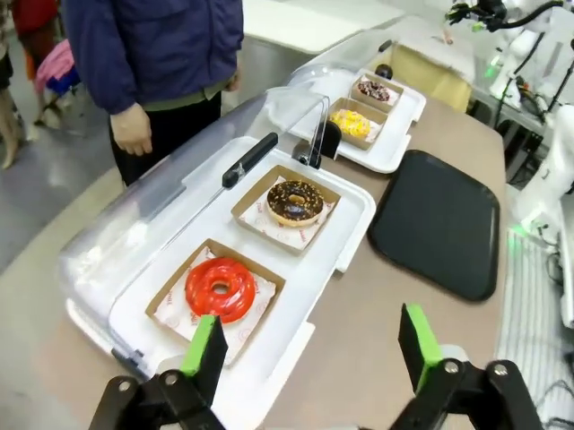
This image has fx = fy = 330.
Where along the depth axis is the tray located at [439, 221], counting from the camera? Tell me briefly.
Around 0.587 meters.
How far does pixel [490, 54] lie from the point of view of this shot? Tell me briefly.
Around 1.814 meters.
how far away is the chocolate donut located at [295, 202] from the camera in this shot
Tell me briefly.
0.531 meters.
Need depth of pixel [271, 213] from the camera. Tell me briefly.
0.520 meters or so.
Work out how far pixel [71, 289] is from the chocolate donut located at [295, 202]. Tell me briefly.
approx 0.365 meters
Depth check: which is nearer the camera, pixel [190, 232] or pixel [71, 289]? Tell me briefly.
Pretty sure it's pixel [71, 289].
